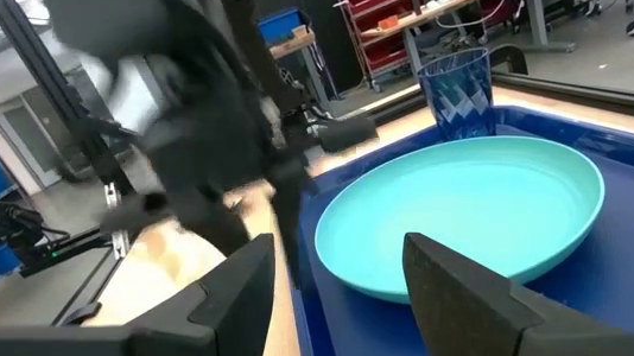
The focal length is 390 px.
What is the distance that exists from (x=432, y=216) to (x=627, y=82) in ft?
8.607

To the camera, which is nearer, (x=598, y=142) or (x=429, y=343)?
(x=429, y=343)

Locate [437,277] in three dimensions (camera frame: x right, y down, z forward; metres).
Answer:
(0.026, 0.022, 0.084)

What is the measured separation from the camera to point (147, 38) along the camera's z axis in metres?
0.167

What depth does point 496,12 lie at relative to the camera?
11.869 ft

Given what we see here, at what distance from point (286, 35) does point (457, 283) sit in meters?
2.890

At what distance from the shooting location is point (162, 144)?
0.607ft

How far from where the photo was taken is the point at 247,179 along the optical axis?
0.807ft

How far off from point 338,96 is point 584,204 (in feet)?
11.898

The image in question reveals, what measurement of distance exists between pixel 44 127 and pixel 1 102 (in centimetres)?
50.2

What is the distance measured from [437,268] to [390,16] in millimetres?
3889

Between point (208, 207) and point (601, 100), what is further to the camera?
point (601, 100)

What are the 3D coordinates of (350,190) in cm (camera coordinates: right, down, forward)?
(4.0, 1.5, 46.5)

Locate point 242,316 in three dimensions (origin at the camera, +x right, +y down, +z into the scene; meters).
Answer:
(-0.014, 0.025, 0.069)

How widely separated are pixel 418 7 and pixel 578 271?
347.8 centimetres

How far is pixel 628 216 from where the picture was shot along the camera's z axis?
0.308m

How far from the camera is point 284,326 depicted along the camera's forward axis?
13.37 inches

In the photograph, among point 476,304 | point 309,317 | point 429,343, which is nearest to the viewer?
point 476,304

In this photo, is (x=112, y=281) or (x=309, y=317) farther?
(x=112, y=281)

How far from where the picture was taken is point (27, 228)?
0.709m

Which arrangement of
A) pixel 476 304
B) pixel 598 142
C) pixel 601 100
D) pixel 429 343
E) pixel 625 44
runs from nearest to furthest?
1. pixel 476 304
2. pixel 429 343
3. pixel 598 142
4. pixel 601 100
5. pixel 625 44

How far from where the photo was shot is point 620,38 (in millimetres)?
2984

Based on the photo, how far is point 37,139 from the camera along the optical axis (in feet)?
14.663
